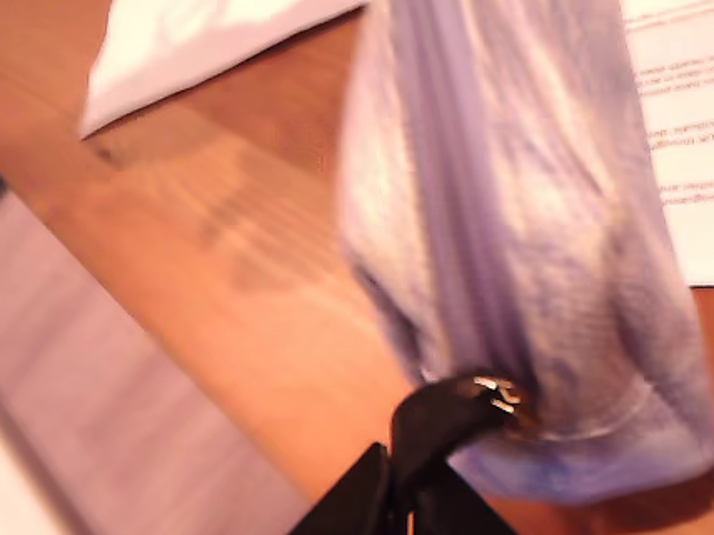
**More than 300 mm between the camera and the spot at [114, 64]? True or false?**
true

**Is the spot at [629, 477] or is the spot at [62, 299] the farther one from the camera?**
the spot at [62, 299]

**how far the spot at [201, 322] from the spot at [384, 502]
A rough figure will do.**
189 mm

